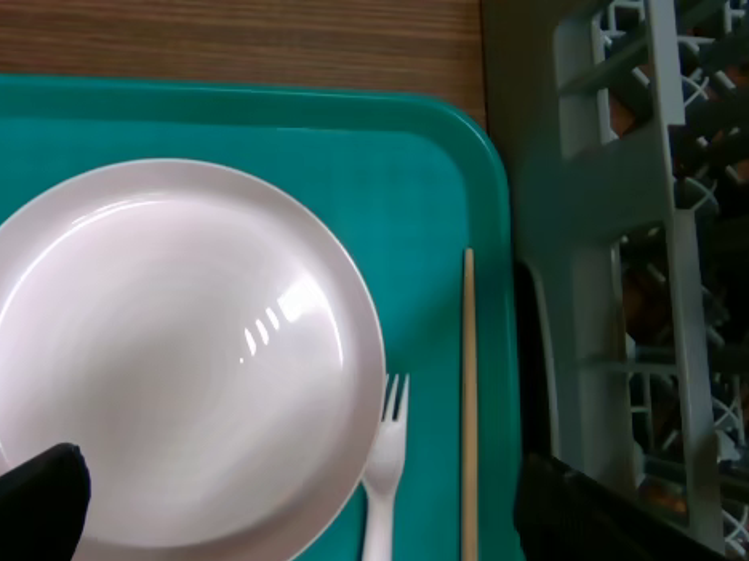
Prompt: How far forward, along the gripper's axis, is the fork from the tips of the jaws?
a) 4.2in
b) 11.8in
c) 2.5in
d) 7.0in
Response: a) 4.2in

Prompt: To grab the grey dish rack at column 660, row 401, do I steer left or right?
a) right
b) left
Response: a) right

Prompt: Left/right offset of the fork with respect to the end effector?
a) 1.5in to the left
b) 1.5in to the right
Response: b) 1.5in to the right

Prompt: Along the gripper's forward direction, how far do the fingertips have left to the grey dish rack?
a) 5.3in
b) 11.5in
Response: a) 5.3in

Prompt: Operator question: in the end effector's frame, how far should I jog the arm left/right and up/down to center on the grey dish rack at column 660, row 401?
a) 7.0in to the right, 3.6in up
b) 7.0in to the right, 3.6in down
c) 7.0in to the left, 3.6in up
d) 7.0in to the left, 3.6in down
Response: b) 7.0in to the right, 3.6in down

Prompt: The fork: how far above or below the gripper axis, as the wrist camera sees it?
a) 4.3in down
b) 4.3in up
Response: a) 4.3in down

